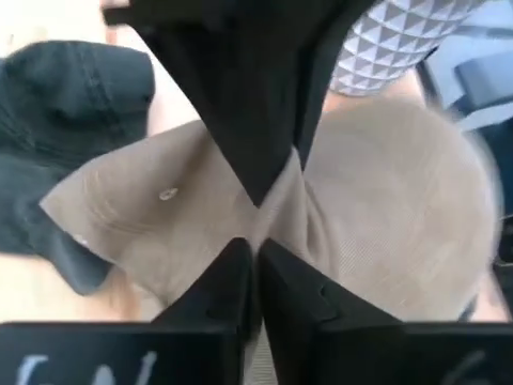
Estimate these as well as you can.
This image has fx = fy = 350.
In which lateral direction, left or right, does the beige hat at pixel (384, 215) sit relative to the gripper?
right
